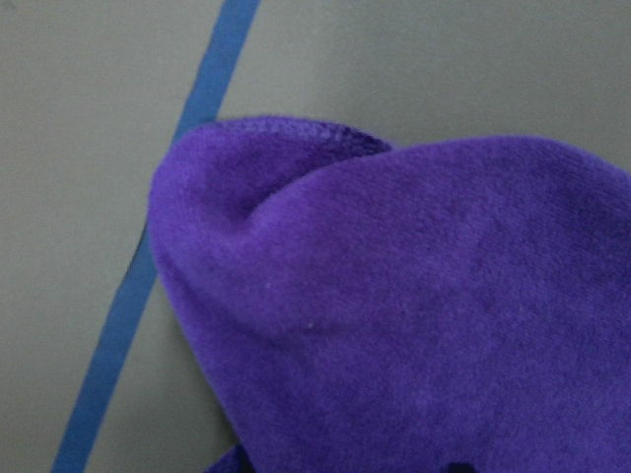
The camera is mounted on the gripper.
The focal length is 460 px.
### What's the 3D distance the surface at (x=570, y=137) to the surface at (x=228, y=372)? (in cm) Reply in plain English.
The segment joining the surface at (x=570, y=137) and the surface at (x=228, y=372) has a length of 12.7 cm.

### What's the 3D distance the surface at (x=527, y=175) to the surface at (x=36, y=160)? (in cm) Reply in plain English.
The segment joining the surface at (x=527, y=175) and the surface at (x=36, y=160) has a length of 14.8 cm.

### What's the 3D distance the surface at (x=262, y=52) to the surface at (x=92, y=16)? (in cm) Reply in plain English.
The segment joining the surface at (x=262, y=52) and the surface at (x=92, y=16) has a length of 5.1 cm.

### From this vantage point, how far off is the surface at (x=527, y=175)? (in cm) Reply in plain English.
Looking through the camera, the surface at (x=527, y=175) is about 13.4 cm away.

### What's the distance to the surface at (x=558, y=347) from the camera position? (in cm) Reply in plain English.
The distance between the camera and the surface at (x=558, y=347) comes out to 14.4 cm.

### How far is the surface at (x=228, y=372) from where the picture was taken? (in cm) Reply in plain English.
The estimated depth of the surface at (x=228, y=372) from the camera is 13.1 cm.

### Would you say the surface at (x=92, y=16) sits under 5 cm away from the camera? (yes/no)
No

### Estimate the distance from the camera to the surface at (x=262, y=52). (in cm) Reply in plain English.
The surface at (x=262, y=52) lies at roughly 13.8 cm from the camera.

